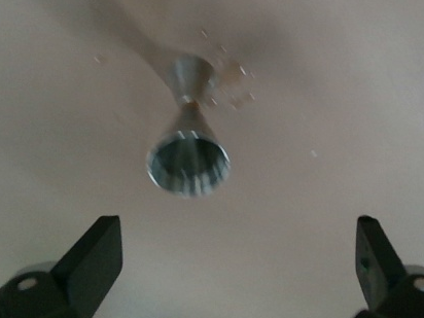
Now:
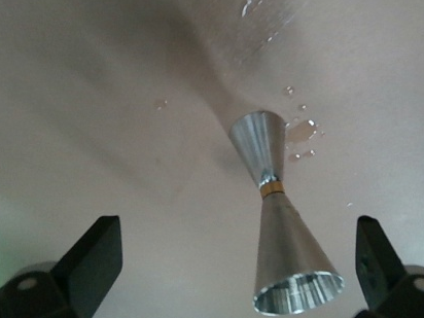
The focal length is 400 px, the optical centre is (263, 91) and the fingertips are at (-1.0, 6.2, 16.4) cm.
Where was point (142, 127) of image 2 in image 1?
[93, 84]
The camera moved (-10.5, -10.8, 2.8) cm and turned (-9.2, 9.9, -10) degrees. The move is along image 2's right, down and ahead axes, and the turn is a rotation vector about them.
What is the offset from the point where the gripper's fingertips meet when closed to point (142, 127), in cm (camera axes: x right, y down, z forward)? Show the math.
Same point in image 1: (93, 84)
Lens distortion: small
With the camera's turn undone = (93, 84) rotated by (9.2, -9.9, 10) degrees = (9, -25)
Disparity in y = -25 − 127 = -152 px
Pixels from centre = -25 − 91 = -116 px
Depth = (focal length × move down − pixels from centre × move ahead) ÷ disparity = (400 × (-10.8) − (-116) × 2.8) ÷ (-152) = (-4320 − (-324.8)) ÷ (-152) = -3995.2 ÷ (-152) = 26.3 cm
Right of the camera = (x − centre x) × depth ÷ focal length = (142 − 263) × 26.3 ÷ 400 = -8.0 cm
Down from the camera = (y − centre y) × depth ÷ focal length = (127 − 91) × 26.3 ÷ 400 = 2.4 cm
From the fingertips = (right, down, depth) − fingertips = (-8.0, 2.4, 26.3) − (-1.0, 6.2, 16.4) = (-7.0, -3.8, 9.9) cm
Would closing now pinch that exact spot? no
